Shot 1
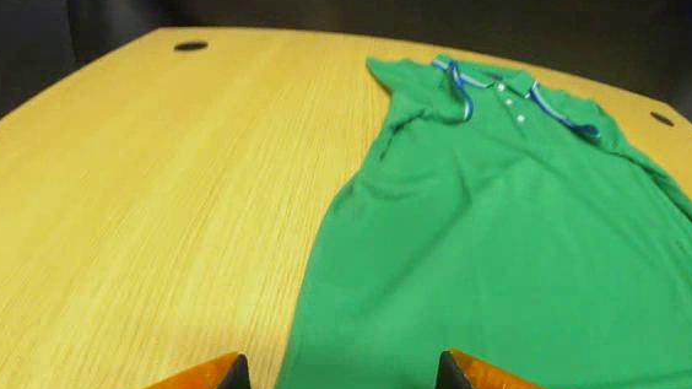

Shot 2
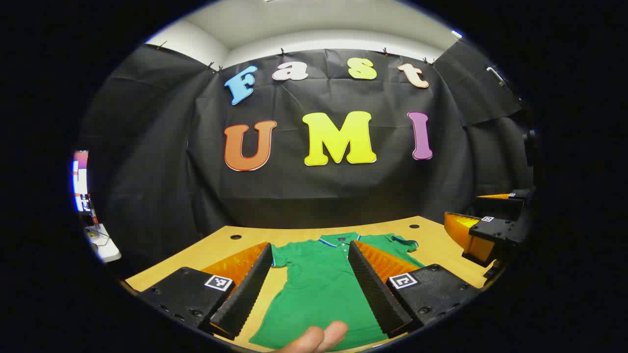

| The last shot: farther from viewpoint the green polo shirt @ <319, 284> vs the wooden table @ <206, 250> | The wooden table. |
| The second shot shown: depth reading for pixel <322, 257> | 43.0 centimetres. |
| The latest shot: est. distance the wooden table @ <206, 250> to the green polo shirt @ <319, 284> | 44.1 centimetres. |
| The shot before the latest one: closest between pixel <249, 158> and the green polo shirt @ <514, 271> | The green polo shirt @ <514, 271>. |
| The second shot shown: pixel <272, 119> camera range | 74.2 centimetres. |
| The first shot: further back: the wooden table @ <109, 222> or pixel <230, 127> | Pixel <230, 127>. |
